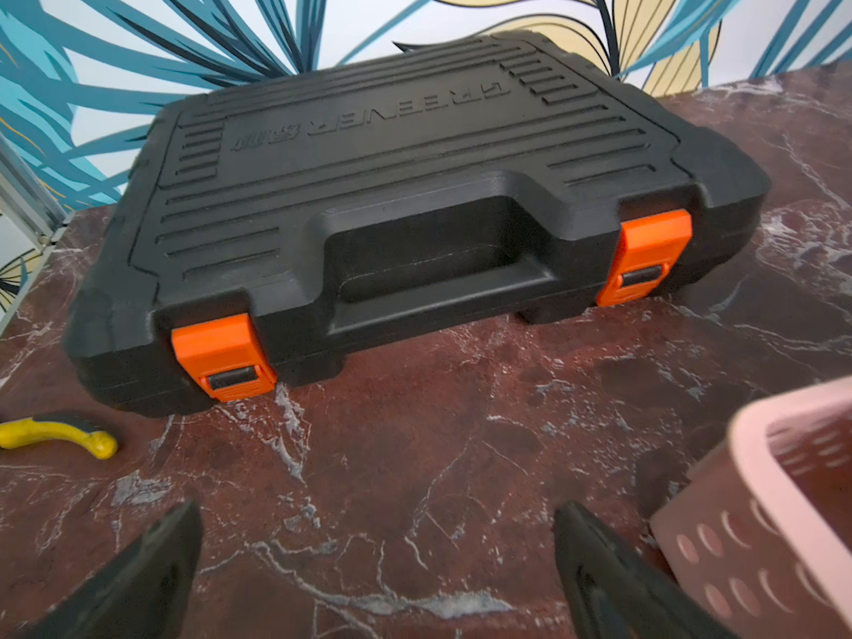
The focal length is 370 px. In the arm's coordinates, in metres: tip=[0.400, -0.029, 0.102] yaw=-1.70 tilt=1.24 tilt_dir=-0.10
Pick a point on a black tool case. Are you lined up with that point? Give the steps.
Black tool case: pixel (377, 202)
Going straight down, the gripper lands at: (391, 585)
Offset right in the picture ≈ 0.002 m
Offset up in the picture ≈ 0.149 m
Picture right, in the arm's axes = (cos(yaw), sin(yaw)) = (cos(-1.70), sin(-1.70)) = (-0.129, -0.992)
Picture up, in the arm's axes = (-sin(yaw), cos(yaw)) = (0.992, -0.129)
Move = offset right · picture right + offset up · picture up = 0.002 · (-0.129, -0.992) + 0.149 · (0.992, -0.129) = (0.148, -0.021) m
Goal = tip + move = (0.400, -0.029) + (0.148, -0.021) = (0.548, -0.050) m
Distance to move = √(0.148² + (-0.021)²) = 0.149 m
Lined up (within 0.02 m)? 0.149 ≥ 0.02, so no
